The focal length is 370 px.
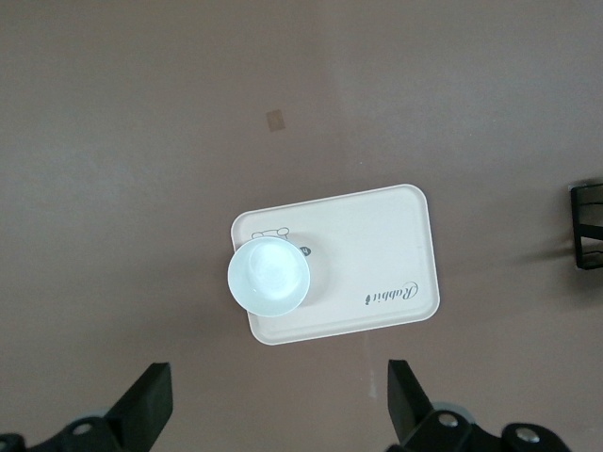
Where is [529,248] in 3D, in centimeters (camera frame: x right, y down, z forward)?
(35.4, 2.8, 57.2)

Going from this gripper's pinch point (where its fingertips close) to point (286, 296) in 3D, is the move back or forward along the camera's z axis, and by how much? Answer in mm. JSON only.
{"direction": "forward", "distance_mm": 397}

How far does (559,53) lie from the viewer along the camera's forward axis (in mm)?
534

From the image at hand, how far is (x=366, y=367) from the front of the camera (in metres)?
0.601

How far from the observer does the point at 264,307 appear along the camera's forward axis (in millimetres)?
552

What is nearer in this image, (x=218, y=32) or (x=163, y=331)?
(x=218, y=32)

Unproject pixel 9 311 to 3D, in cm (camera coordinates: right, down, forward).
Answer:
(-48.7, 13.4, 59.9)

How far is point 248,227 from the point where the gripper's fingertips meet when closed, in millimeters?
423

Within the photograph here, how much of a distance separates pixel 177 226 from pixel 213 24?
310mm

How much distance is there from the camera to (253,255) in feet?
1.846

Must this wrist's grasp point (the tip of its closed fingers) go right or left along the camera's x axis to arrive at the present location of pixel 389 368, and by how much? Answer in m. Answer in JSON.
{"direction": "right", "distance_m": 0.044}

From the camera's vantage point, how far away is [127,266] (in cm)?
58.7

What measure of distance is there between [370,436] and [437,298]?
26.3 centimetres

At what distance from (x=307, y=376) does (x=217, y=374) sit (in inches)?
5.94

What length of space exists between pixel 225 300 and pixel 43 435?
401 mm

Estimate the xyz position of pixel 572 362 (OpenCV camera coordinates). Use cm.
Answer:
(43.9, 21.7, 59.3)

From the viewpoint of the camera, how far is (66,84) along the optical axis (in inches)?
21.74

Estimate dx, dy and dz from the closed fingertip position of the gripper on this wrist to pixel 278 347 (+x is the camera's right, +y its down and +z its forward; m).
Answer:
(-0.032, 0.130, 0.435)

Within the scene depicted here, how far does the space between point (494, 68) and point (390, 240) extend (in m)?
0.298

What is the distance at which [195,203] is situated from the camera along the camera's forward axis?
572mm

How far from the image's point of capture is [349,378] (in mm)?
604

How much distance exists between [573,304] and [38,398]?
903 millimetres

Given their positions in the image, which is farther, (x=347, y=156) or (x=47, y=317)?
(x=47, y=317)

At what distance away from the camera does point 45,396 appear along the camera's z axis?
61.7cm

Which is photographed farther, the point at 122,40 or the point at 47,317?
the point at 47,317
